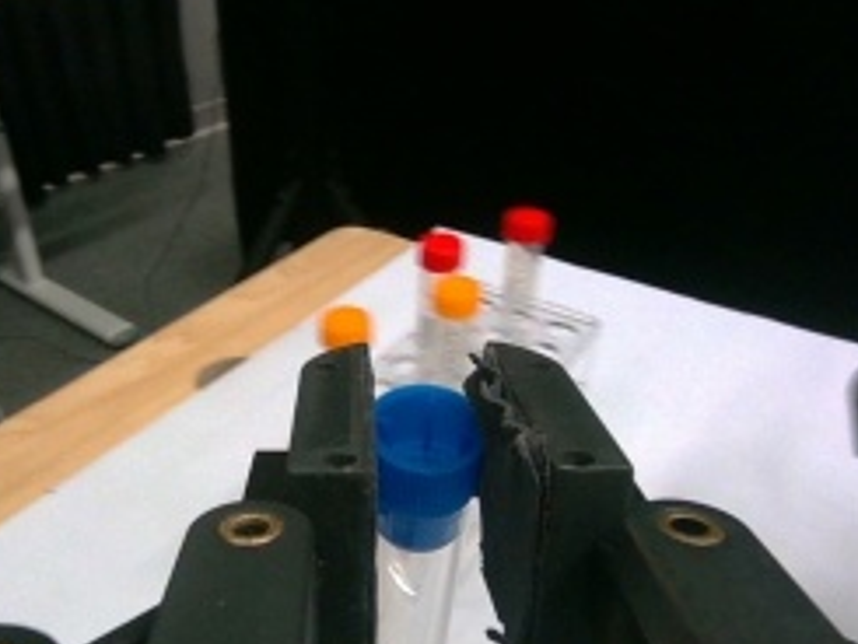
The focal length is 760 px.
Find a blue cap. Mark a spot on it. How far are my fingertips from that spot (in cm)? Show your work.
Where the fingertips would meet: pixel (418, 436), depth ≈ 11.4 cm
Blue cap: pixel (429, 435), depth ≈ 9.0 cm
Ahead = object depth - fingertip depth = 9.0 - 11.4 = -2.4 cm
Right of the fingertips ≈ -0.1 cm
Down from the fingertips ≈ -0.2 cm
Distance = sqrt(ahead^2 + right^2 + down^2) = sqrt((-2.4)^2 + (-0.1)^2 + (-0.2)^2) = 2.4 cm
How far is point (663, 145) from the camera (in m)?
1.024
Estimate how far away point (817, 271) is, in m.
0.955
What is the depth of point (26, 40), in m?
2.042
